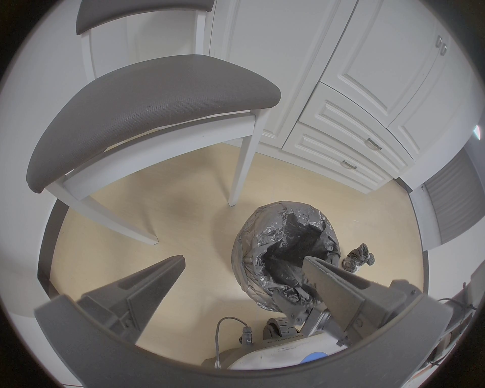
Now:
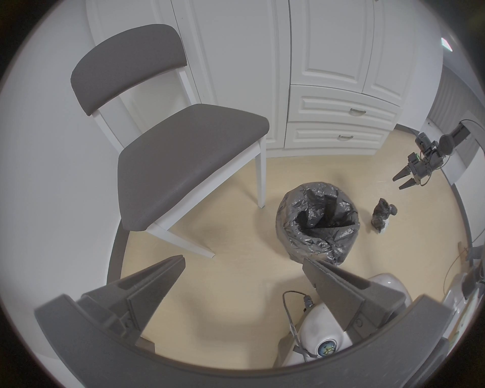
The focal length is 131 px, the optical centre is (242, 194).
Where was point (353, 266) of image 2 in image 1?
hidden
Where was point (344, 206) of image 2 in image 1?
[327, 244]
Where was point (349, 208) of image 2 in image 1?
[332, 248]
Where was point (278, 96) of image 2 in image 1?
[300, 88]
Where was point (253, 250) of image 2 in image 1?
[203, 253]
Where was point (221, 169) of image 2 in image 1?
[177, 132]
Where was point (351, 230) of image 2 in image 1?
hidden
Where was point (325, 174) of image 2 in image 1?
[313, 194]
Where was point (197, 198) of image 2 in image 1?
[126, 167]
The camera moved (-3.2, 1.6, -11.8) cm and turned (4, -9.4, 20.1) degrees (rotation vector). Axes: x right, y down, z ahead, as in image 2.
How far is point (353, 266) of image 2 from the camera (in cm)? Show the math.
Match in image 1: hidden, so can't triangulate
Depth by eye ≈ 42.2 cm
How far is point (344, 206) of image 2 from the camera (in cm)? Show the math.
Match in image 1: (327, 244)
Lens distortion: too large to triangulate
Depth by eye ≈ 35.4 cm
